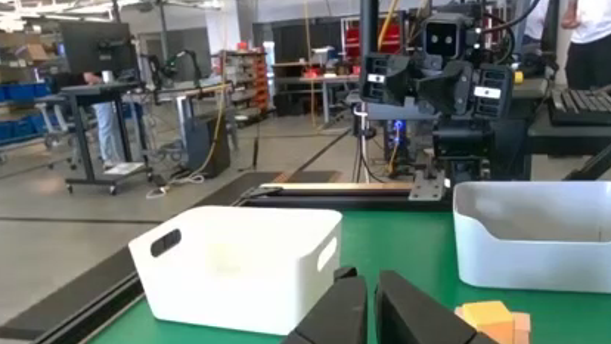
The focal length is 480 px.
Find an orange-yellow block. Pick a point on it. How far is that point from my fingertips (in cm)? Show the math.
Where the fingertips would meet: at (371, 290), depth ≈ 11.0 cm
Orange-yellow block: at (489, 315), depth ≈ 37.5 cm
Forward = object depth - fingertip depth = 37.5 - 11.0 = 26.5 cm
Right of the fingertips ≈ 11.7 cm
Down from the fingertips ≈ 6.6 cm
Straight-line distance = √(forward² + right² + down²) = √(26.5² + 11.7² + 6.6²) = 29.7 cm
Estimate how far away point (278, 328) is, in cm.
46.8
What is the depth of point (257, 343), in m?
0.46
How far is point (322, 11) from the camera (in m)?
5.52
